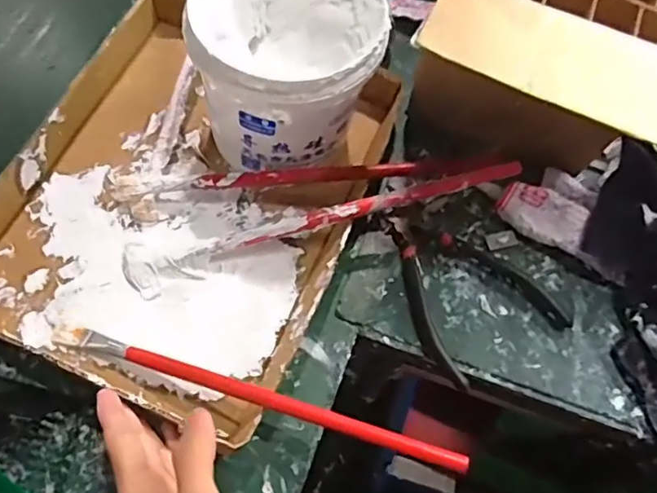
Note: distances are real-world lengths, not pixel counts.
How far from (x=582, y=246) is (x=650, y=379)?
9.6 centimetres

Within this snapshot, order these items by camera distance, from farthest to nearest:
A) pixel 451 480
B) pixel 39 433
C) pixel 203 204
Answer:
1. pixel 451 480
2. pixel 203 204
3. pixel 39 433

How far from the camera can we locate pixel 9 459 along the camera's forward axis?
1.058 ft

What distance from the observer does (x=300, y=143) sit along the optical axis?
0.385m

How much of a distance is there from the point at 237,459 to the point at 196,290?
11.6 cm

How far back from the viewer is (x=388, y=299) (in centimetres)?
39.6

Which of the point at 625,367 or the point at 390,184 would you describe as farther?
the point at 390,184

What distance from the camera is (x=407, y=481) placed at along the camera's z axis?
866 mm

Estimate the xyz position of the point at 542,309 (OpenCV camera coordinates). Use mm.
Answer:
(143, 44, 399)

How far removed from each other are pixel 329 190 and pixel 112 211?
0.535ft

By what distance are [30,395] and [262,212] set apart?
20.4 centimetres

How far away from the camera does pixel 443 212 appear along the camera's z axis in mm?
430

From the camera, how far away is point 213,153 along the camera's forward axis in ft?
1.433

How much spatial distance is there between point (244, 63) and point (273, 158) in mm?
71

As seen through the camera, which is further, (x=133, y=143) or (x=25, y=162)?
(x=133, y=143)

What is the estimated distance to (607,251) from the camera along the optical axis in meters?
0.405

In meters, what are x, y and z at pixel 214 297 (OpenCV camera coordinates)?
(-0.080, 0.035, 0.380)

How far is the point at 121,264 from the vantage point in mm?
384

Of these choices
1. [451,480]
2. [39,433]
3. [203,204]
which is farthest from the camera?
[451,480]

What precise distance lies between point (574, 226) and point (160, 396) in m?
0.305

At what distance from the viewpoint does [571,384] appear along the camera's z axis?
38.2 centimetres

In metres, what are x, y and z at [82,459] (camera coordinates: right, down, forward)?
(-0.155, 0.134, 0.329)
